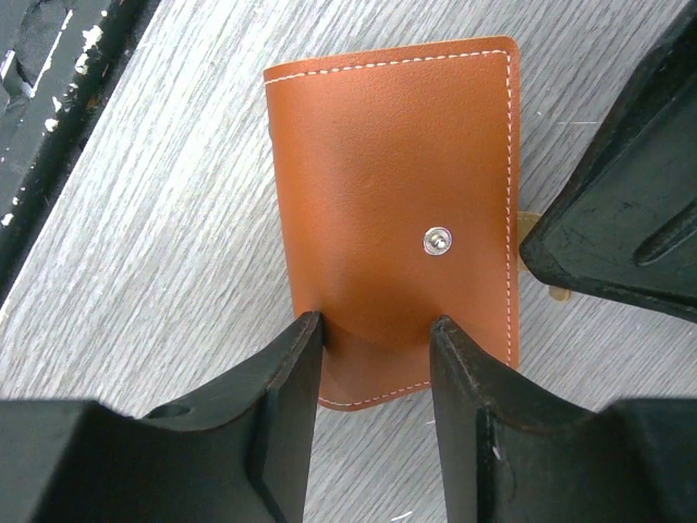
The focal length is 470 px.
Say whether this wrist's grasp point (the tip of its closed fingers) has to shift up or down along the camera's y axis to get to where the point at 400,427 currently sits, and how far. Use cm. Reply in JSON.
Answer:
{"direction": "down", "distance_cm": 4.8}

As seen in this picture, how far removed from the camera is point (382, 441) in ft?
0.628

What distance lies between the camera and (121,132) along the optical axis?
156 millimetres

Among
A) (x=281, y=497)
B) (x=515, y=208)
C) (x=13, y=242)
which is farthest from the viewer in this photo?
(x=13, y=242)

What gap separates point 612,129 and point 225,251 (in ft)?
0.411

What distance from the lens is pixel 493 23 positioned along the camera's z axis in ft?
0.485

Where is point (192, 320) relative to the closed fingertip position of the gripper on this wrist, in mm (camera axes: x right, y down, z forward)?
(-64, 2, 26)

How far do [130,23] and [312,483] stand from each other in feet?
0.589

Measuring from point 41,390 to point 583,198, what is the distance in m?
0.195

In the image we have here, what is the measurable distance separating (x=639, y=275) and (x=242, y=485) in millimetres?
92

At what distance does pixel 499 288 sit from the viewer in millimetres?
141

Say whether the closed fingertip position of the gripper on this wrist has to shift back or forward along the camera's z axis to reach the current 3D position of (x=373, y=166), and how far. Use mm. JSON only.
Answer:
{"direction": "back", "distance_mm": 21}

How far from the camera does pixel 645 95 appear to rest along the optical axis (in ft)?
0.262

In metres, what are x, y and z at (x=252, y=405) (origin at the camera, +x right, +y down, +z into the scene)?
(-0.015, 0.023, 0.076)

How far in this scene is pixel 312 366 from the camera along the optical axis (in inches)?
4.63

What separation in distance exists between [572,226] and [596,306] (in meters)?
0.080

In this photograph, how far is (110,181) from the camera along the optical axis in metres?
0.161

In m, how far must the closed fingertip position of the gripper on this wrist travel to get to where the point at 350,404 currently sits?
0.027

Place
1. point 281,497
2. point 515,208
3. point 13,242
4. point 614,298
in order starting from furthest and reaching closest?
1. point 13,242
2. point 515,208
3. point 614,298
4. point 281,497

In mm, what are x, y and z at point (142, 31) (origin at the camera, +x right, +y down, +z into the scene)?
(-63, -70, 149)

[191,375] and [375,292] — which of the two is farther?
[191,375]

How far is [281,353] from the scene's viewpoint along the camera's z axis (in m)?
0.107

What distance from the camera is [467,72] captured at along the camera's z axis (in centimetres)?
12.1

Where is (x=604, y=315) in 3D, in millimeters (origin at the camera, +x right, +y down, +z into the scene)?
(101, 21, 177)

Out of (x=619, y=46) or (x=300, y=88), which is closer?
(x=300, y=88)

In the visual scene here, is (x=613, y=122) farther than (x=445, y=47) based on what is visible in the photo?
No

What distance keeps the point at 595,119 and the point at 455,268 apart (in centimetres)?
7.6
